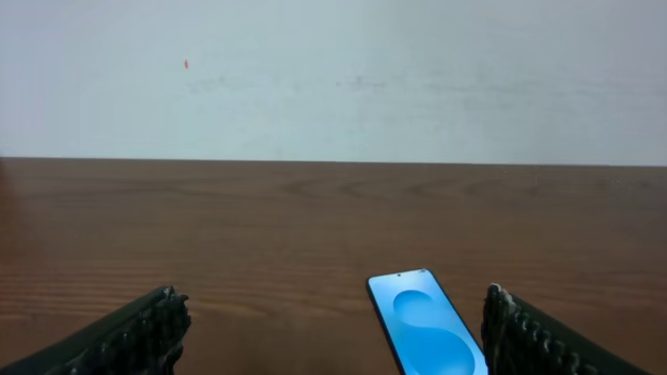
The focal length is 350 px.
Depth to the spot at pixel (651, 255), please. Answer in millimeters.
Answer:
429 mm
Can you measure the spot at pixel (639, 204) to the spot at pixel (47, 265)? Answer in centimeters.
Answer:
82.2 cm
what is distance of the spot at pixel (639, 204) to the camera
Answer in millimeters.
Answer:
541 mm
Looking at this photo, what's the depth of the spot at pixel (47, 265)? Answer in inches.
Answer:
15.1 in
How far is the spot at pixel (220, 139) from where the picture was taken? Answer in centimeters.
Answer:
61.7 cm
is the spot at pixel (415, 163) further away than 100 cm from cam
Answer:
no
